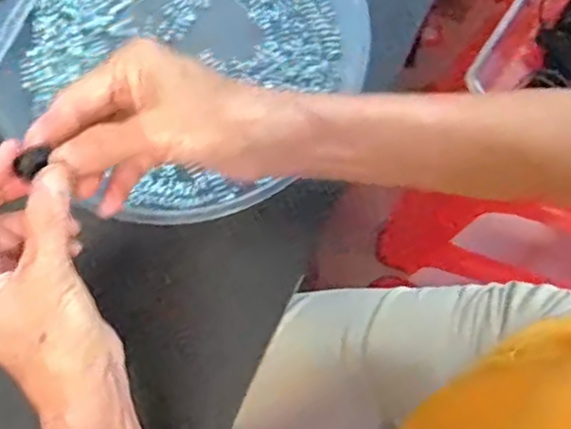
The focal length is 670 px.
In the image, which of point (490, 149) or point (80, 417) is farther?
point (490, 149)

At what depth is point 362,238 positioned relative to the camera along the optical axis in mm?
1163

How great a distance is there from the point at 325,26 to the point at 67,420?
286mm

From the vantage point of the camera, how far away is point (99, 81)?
32.7cm

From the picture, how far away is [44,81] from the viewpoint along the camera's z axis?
1.447ft

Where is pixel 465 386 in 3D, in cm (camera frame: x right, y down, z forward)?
(13.3, 12.5, 49.3)

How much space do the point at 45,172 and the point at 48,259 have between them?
4.1cm

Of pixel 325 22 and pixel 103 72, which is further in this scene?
pixel 325 22

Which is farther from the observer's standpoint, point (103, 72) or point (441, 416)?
point (441, 416)

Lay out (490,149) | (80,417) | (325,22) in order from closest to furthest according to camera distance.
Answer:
(80,417)
(490,149)
(325,22)

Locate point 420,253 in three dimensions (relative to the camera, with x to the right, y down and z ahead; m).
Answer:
(0.234, 0.064, 1.136)

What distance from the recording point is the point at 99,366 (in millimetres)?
318

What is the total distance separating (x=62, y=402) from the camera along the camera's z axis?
31.0 cm

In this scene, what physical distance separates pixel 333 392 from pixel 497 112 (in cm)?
31.1

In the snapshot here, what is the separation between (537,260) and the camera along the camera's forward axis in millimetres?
973

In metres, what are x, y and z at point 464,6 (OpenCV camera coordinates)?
(0.334, -0.388, 1.210)

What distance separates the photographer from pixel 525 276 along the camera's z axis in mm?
980

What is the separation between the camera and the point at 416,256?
1141mm

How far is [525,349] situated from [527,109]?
0.637 feet

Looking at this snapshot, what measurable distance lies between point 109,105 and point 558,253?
2.635 ft

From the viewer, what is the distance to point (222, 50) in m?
0.449

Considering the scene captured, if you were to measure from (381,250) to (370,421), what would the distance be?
61.7 centimetres

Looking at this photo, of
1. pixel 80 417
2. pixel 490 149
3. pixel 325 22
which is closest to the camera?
pixel 80 417
